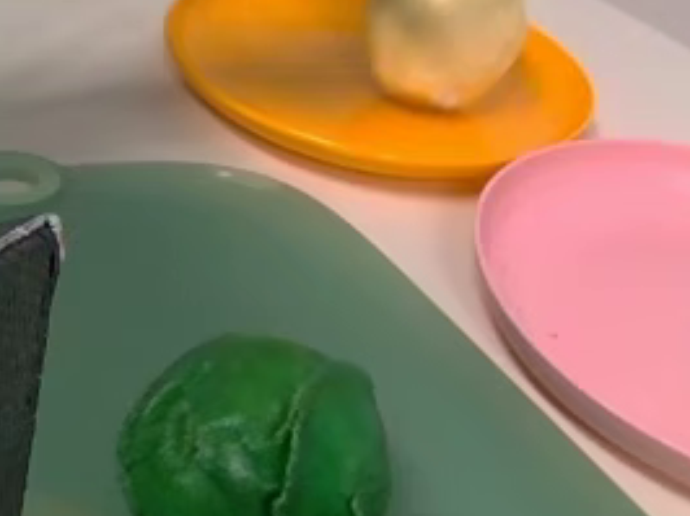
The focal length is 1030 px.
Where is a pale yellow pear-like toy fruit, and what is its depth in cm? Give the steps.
Pixel: (447, 27)
Edge pixels: (367, 31), (527, 31)
Apparent span = 527 - 367 = 160 px
Physical span ≈ 7.1 cm
Distance = focal length × physical span / apparent span = 1030 × 7.1 / 160 = 45.7 cm
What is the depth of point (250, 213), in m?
0.368
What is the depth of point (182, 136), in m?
0.410
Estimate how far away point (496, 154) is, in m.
0.428
